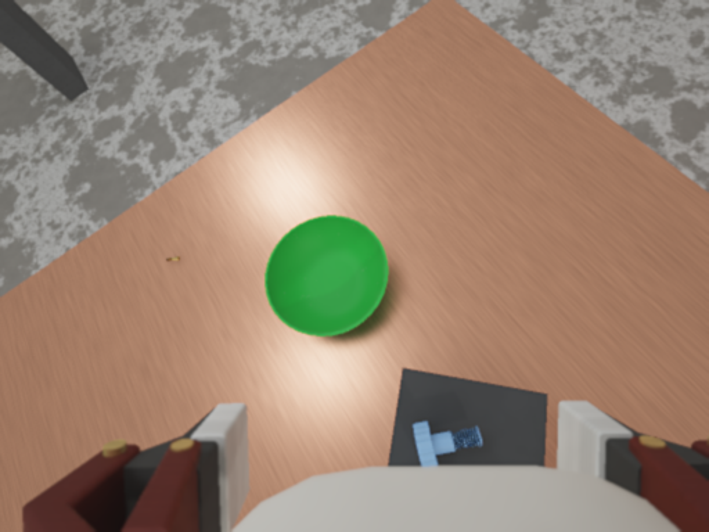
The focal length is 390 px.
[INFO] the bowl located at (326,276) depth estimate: 48 cm.
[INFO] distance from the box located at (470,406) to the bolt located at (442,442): 5 cm.
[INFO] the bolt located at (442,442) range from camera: 33 cm.
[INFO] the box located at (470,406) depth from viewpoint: 36 cm.
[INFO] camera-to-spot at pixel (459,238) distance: 47 cm.
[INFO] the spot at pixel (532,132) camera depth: 49 cm.
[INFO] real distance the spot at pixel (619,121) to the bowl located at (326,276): 119 cm.
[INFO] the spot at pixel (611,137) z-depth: 47 cm.
